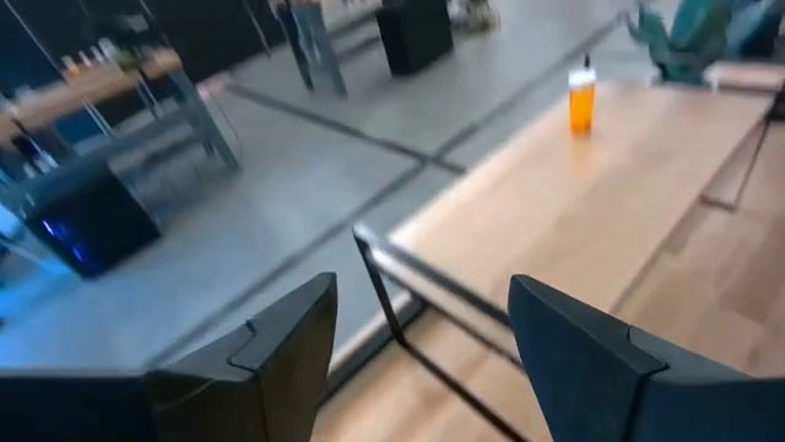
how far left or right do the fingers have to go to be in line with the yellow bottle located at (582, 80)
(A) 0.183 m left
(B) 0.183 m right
B
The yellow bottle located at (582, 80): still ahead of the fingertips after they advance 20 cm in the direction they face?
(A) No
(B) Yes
B
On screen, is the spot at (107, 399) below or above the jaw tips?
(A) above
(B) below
B
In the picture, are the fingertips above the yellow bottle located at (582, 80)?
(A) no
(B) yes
A
